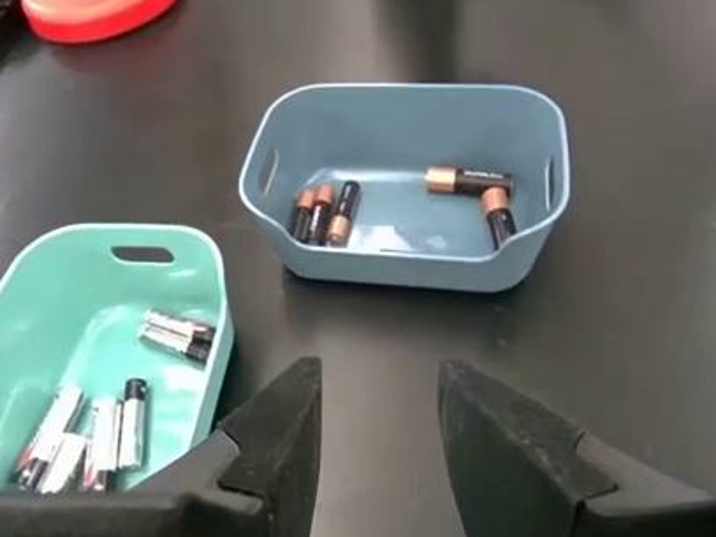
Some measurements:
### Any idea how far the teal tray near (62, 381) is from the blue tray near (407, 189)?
21.9 cm

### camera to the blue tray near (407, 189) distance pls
34.8 cm

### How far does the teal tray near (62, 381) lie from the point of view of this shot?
28.1 cm

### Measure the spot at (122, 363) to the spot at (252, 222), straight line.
11.6 cm

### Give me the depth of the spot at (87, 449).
25.4 cm

